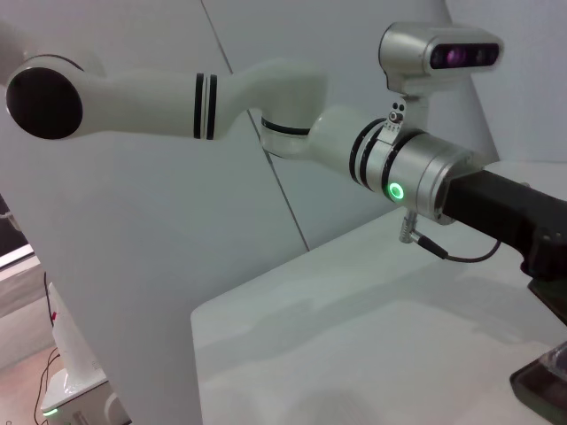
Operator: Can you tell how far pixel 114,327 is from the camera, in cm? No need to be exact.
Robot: 85 centimetres.
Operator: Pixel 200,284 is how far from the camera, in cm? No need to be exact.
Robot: 87 centimetres.
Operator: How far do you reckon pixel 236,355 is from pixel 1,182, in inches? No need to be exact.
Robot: 17 inches.
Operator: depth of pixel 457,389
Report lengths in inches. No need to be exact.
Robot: 17 inches.
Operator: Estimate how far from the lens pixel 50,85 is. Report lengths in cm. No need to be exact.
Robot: 43 centimetres.
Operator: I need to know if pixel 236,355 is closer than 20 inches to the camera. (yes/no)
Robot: No.
